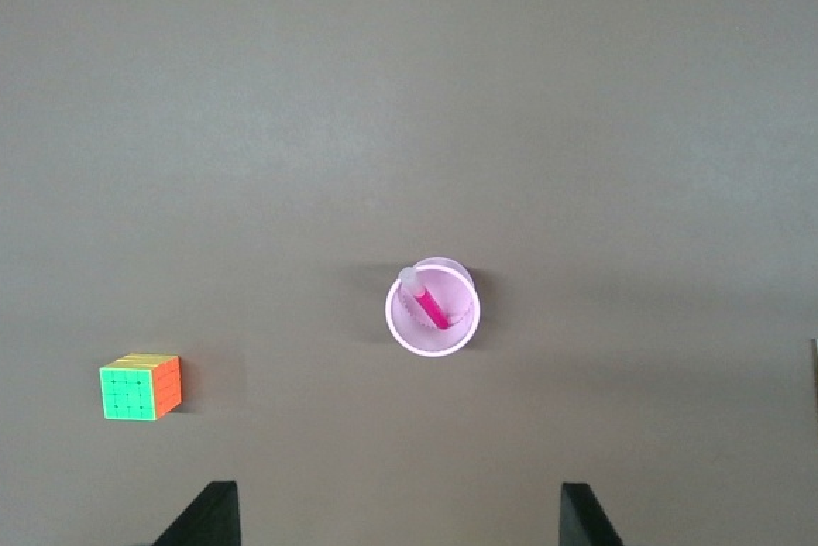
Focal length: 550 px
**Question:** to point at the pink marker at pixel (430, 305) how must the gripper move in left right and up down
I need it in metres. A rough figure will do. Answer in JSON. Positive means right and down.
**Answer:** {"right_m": 0.01, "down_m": -0.03}

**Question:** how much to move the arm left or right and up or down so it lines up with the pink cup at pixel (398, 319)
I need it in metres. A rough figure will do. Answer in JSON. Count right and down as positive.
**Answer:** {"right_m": -0.03, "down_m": -0.02}

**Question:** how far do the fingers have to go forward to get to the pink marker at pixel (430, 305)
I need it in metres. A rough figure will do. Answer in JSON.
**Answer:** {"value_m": 0.41}

